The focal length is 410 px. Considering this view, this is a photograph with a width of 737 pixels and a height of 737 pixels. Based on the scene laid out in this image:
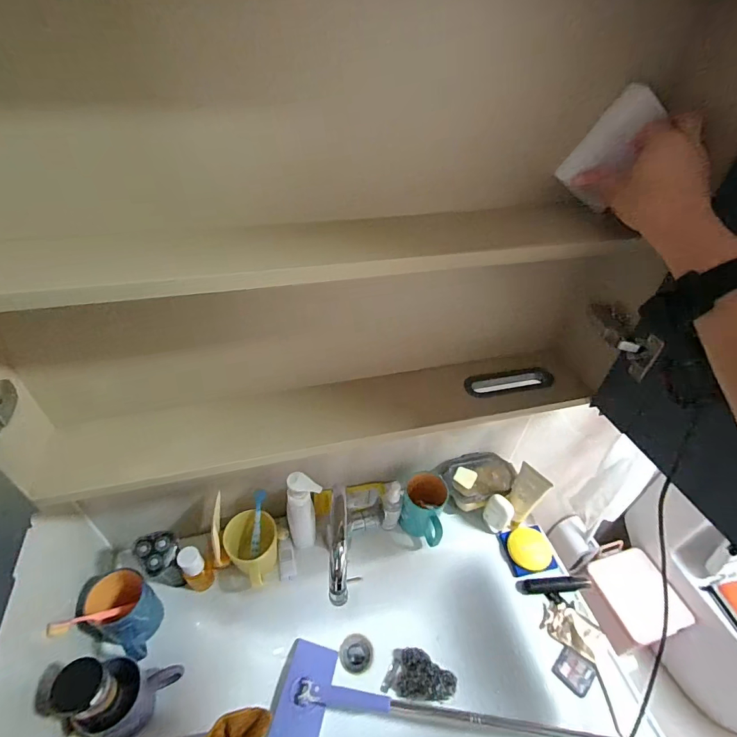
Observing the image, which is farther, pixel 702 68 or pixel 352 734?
pixel 352 734

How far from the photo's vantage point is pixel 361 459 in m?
0.819

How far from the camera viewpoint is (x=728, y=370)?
31.6cm

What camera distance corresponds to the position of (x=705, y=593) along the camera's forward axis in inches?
45.74

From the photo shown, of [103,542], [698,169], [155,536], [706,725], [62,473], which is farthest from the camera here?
[706,725]

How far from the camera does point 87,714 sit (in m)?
0.487

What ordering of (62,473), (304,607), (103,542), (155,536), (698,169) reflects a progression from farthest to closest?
1. (304,607)
2. (103,542)
3. (155,536)
4. (62,473)
5. (698,169)

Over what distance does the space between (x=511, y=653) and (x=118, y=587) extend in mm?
649

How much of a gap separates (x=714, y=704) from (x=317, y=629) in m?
1.267

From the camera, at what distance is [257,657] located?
2.364ft

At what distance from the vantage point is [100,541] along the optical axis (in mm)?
691

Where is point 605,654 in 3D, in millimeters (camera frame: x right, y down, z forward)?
(383, 461, 665)

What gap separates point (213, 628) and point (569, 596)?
2.034 feet

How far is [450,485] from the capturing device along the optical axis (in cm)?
81.0

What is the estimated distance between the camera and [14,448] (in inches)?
17.58

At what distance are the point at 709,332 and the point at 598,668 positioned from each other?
1.996 feet

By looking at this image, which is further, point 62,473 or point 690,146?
point 62,473

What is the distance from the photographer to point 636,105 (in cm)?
40.8

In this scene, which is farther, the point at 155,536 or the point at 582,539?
the point at 582,539

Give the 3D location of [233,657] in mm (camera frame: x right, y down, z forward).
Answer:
(-227, 487, 694)

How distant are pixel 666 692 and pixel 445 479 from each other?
123.5 cm

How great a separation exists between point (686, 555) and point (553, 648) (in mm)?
820

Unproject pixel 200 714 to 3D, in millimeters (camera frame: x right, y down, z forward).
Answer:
(-252, 517, 617)
